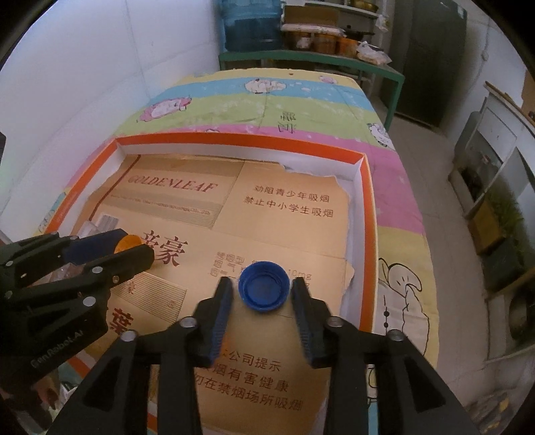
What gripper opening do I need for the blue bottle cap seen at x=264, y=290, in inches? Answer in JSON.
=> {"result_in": 1.2}
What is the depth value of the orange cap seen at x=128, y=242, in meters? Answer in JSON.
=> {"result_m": 0.134}
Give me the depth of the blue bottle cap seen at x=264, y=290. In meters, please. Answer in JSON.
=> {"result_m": 0.119}
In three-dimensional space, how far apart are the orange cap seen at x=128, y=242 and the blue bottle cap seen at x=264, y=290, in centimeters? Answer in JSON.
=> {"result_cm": 10.9}
